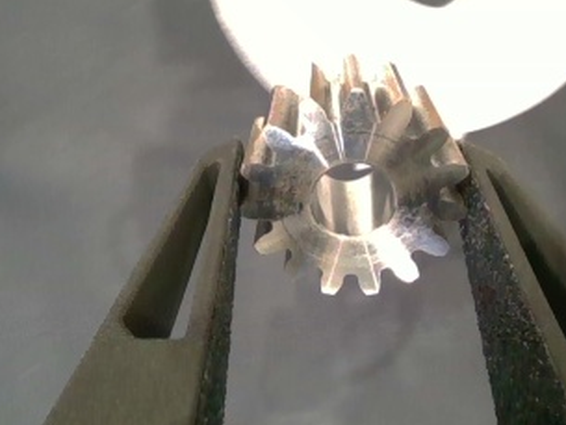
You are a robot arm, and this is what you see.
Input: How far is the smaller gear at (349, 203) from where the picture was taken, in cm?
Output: 11.3 centimeters
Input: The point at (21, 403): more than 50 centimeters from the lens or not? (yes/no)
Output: no
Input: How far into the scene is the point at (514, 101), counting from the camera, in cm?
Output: 21.6 centimeters
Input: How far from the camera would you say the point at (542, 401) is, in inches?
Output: 3.1 inches
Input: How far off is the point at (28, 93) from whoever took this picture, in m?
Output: 0.203 meters
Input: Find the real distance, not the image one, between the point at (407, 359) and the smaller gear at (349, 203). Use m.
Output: 0.162 meters
